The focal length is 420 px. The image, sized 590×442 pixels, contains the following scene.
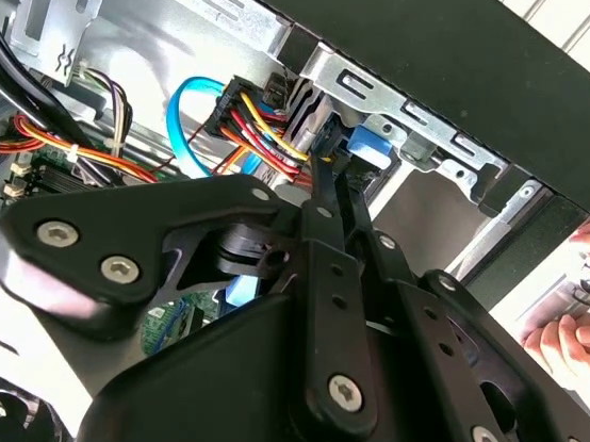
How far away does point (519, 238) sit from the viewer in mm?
162

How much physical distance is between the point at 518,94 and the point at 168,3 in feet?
0.758

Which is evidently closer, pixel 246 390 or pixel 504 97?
pixel 246 390

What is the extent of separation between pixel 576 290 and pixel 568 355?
62 millimetres

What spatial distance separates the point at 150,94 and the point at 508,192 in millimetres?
249

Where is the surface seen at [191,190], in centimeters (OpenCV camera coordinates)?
(-2.5, -0.7, 10.0)

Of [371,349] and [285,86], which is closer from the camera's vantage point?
[371,349]

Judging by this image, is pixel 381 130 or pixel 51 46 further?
pixel 51 46

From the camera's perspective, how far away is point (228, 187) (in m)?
0.108

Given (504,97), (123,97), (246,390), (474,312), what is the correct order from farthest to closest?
(123,97), (504,97), (474,312), (246,390)

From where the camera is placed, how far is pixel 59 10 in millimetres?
219

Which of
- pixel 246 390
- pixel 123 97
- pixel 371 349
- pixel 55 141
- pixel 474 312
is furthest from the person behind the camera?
pixel 123 97

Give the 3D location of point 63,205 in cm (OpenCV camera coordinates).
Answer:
(-4.3, -0.3, 7.7)

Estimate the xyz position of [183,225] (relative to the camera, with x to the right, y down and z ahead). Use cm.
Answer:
(-2.4, 0.1, 8.9)

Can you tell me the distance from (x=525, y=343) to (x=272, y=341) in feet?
1.457

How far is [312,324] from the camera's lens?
75 millimetres

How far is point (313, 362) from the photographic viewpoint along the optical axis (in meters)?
0.067

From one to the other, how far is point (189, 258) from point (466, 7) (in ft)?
0.345

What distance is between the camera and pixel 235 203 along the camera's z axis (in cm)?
10.5

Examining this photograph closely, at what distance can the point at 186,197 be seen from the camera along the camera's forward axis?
0.097 meters

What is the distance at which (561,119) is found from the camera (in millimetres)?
138

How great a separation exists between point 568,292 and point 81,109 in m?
0.456

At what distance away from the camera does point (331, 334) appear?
0.245 feet
